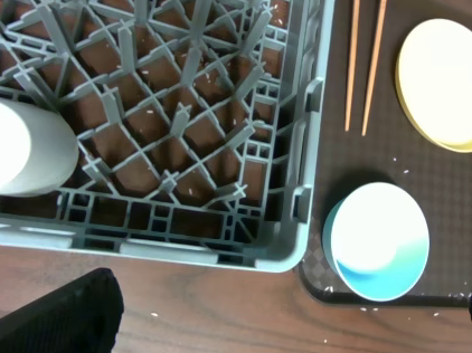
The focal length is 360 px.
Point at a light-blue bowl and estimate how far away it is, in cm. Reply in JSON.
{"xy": [381, 286], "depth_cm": 38.8}
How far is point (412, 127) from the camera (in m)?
0.47
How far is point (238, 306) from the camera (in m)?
0.36
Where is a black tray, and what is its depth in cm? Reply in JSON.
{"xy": [451, 180], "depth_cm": 47.9}
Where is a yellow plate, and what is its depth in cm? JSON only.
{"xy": [449, 79], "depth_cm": 50.0}
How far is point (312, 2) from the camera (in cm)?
36.2
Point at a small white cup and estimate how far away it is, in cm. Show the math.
Location: (3, 143)
Opposite edges: (4, 99), (4, 194)
Apparent size = 194 - 99 = 95 px
True size ≈ 6.1 cm
Distance from the camera = focal length × true size / apparent size = 360 × 6.1 / 95 = 23.1 cm
